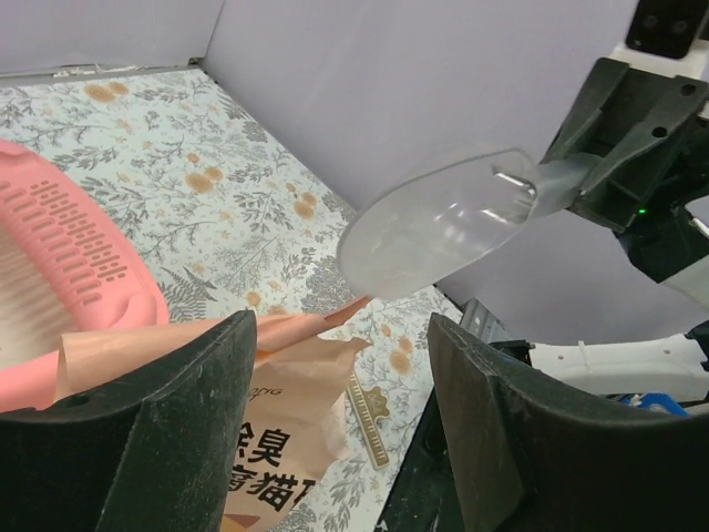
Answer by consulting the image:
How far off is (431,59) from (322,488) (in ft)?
2.149

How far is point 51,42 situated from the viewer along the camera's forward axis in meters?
0.611

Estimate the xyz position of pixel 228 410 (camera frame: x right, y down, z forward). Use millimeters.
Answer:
(-32, 39, 119)

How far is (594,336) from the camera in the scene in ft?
2.643

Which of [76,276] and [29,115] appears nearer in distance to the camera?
[76,276]

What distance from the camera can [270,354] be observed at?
20.2 centimetres

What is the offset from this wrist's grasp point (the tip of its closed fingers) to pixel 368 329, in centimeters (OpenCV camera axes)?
(3.6, 7.2, 51.1)

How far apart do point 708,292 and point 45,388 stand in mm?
564

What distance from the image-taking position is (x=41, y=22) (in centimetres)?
58.1

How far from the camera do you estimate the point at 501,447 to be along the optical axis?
0.081m

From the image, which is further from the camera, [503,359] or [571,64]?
[571,64]

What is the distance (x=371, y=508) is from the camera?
48.2 cm

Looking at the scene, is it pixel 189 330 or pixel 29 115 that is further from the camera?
pixel 29 115

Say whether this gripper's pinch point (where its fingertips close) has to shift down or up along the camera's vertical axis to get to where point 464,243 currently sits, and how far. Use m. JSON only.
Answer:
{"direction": "up", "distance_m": 0.030}

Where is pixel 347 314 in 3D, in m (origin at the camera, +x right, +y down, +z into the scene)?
(0.001, 0.024, 0.233)

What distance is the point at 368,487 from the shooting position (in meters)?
0.496

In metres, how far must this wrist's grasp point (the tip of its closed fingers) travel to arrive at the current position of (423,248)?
0.062

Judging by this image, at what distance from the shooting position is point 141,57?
766 mm

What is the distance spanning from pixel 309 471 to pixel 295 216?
1.655ft

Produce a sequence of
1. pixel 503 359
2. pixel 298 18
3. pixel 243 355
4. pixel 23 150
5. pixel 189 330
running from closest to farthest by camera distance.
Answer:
pixel 503 359 < pixel 243 355 < pixel 189 330 < pixel 23 150 < pixel 298 18

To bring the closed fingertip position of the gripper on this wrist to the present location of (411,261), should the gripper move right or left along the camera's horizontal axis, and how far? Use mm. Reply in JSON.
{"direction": "right", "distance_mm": 30}

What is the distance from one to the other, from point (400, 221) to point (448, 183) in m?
0.026

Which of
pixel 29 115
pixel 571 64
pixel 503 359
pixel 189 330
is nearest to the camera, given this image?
pixel 503 359

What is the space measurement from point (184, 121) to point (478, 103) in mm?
488

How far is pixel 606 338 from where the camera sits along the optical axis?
0.798 meters

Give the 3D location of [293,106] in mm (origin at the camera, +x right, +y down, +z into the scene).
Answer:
(-104, -322, 855)

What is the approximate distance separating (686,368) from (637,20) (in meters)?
0.402
